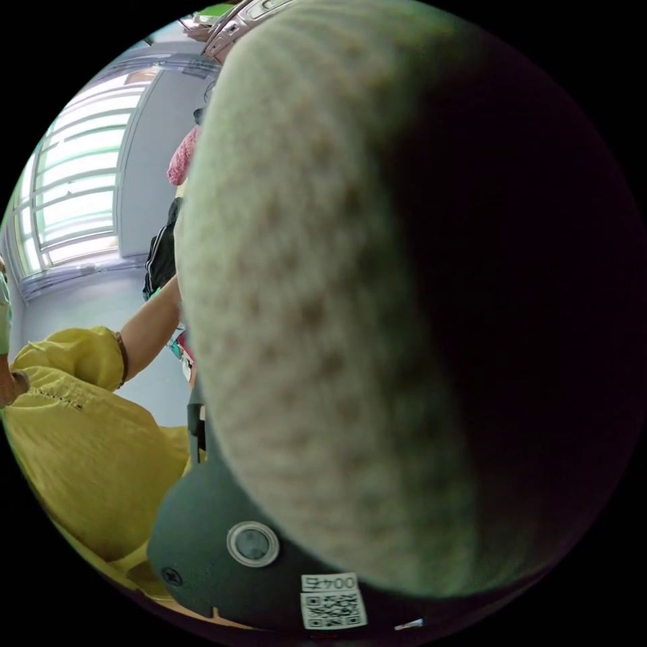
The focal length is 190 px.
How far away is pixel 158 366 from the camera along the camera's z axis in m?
2.093

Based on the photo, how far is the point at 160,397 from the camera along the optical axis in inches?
77.55

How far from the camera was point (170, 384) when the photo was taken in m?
2.139

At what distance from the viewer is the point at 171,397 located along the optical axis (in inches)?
81.99
